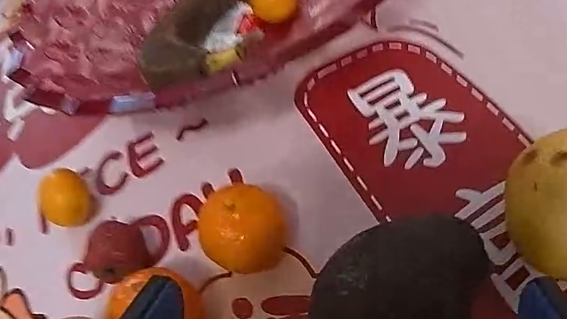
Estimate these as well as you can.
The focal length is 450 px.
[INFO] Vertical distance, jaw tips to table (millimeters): 67
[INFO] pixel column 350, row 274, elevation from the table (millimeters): 50
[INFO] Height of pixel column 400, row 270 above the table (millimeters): 49
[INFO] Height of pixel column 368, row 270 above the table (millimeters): 51
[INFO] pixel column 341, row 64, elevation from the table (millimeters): 0
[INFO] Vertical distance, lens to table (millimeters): 194
